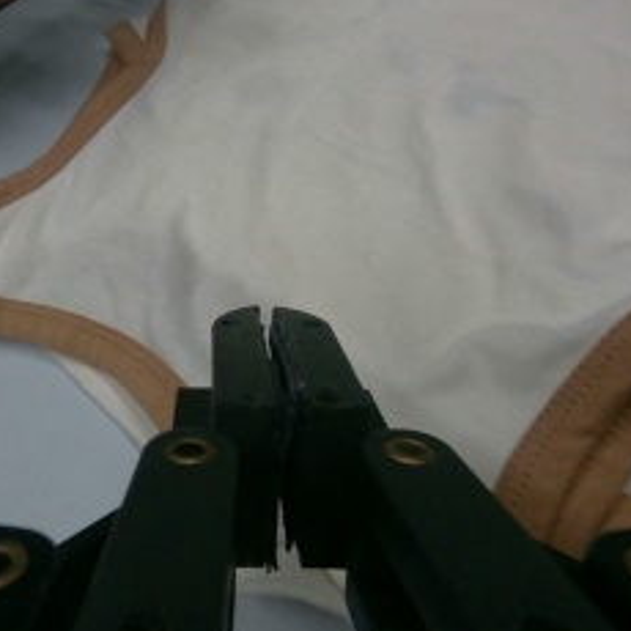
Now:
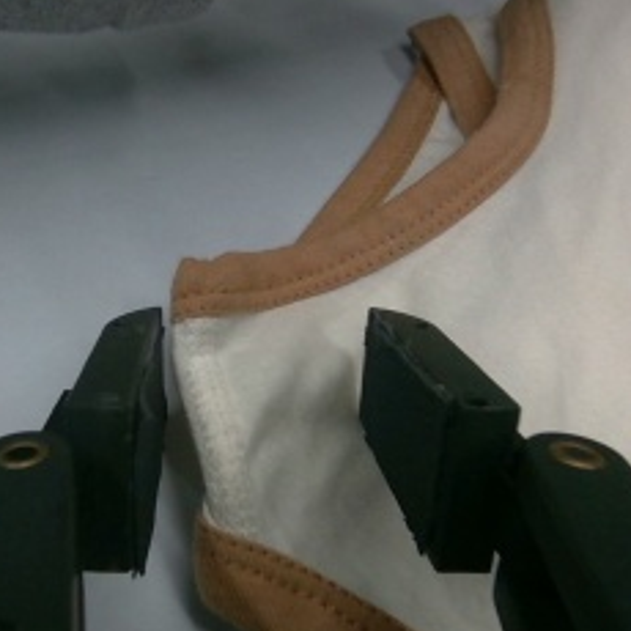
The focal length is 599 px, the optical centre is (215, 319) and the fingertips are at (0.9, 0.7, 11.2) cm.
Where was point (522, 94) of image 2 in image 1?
[153, 48]
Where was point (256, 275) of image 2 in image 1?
out of view
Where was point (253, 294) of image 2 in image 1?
out of view
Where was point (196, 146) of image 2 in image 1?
out of view
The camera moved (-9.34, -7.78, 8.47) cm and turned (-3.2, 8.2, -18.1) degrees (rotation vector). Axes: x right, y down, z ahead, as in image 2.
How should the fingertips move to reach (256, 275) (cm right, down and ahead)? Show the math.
In image 1: out of view, so can't triangulate
Depth by eye ≈ 11.1 cm
Right of the camera = (x - centre x) × depth / focal length = (256 - 215) × 11.1 / 599 = 0.8 cm
Down from the camera = (y - centre y) × depth / focal length = (275 - 319) × 11.1 / 599 = -0.8 cm
From the fingertips = (right, down, depth) - fingertips = (0.8, -0.8, 11.1) - (0.9, 0.7, 11.2) = (-0.1, -1.5, -0.1) cm
If I closed now, would that point be between the fingertips? maybe
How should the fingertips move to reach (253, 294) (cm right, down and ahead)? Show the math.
In image 1: out of view, so can't triangulate
Depth by eye ≈ 11.0 cm
Right of the camera = (x - centre x) × depth / focal length = (253 - 215) × 11.0 / 599 = 0.7 cm
Down from the camera = (y - centre y) × depth / focal length = (294 - 319) × 11.0 / 599 = -0.5 cm
From the fingertips = (right, down, depth) - fingertips = (0.7, -0.5, 11.0) - (0.9, 0.7, 11.2) = (-0.2, -1.2, -0.2) cm
If I closed now, would that point be between the fingertips? maybe
